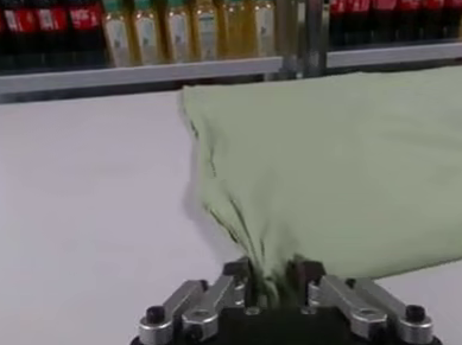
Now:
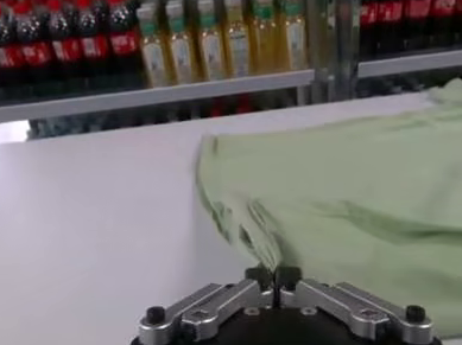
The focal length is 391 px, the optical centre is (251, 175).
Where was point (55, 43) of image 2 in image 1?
[7, 12]
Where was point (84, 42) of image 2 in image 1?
[41, 13]
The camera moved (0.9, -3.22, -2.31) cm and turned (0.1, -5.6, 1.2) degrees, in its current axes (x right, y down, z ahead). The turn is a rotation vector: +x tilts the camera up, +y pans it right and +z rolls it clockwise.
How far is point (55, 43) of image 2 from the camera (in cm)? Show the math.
Same point in image 1: (7, 12)
Lens distortion: small
Corrected for the turn = (7, 12) rotated by (-0.1, 5.6, -1.2) degrees = (54, 26)
Parallax in y = 26 - 43 = -17 px
Pixels from centre = 26 - 175 = -149 px
Depth = (focal length × move down - pixels from centre × move ahead) / parallax = (391 × (-3.22) - (-149) × (-2.31)) / (-17) = (-1259.02 - 344.19) / (-17) = -1603.21 / (-17) = 94.3 cm
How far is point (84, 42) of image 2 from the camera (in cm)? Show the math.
Same point in image 1: (41, 13)
Lens distortion: small
Corrected for the turn = (41, 13) rotated by (-0.1, 5.6, -1.2) degrees = (85, 25)
Parallax in y = 25 - 42 = -17 px
Pixels from centre = 25 - 175 = -150 px
Depth = (focal length × move down - pixels from centre × move ahead) / parallax = (391 × (-3.22) - (-150) × (-2.31)) / (-17) = (-1259.02 - 346.5) / (-17) = -1605.52 / (-17) = 94.4 cm
